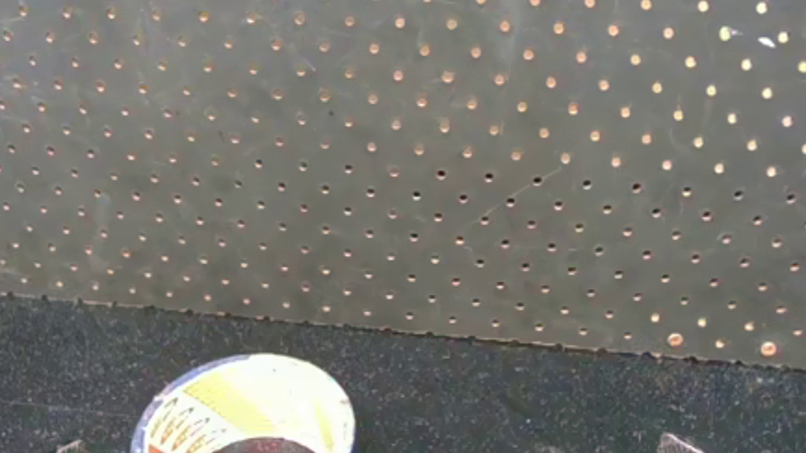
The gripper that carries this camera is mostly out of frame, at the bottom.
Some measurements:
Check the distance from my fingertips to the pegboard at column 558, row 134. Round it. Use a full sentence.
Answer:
Measured from the fingertips, the pegboard at column 558, row 134 is 0.25 meters away.
